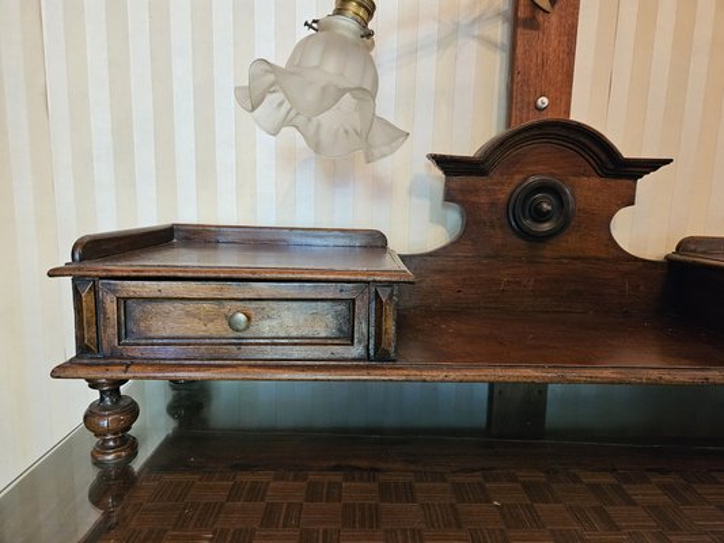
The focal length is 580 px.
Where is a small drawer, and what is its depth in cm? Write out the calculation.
Pixel: (232, 319)
Edge pixels: (99, 316), (368, 325)
Span in the image = √((368 - 99)² + (325 - 316)²) = 269 px
Real span ≈ 24.9 cm
Depth = focal length · real span / span in the image = 580 · 24.9 / 269 = 53.7 cm
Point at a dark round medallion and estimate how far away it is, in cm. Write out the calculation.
Pixel: (541, 208)
Edge pixels: (511, 227), (569, 189)
Span in the image = √((569 - 511)² + (227 - 189)²) = 69 px
Real span ≈ 8.9 cm
Depth = focal length · real span / span in the image = 580 · 8.9 / 69 = 74.8 cm
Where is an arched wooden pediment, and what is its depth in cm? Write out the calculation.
Pixel: (553, 139)
Edge pixels: (428, 155), (670, 160)
Span in the image = √((670 - 428)² + (160 - 155)²) = 242 px
Real span ≈ 30.2 cm
Depth = focal length · real span / span in the image = 580 · 30.2 / 242 = 72.4 cm
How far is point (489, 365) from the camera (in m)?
0.546
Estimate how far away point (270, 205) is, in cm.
81.4
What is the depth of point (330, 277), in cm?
53.4
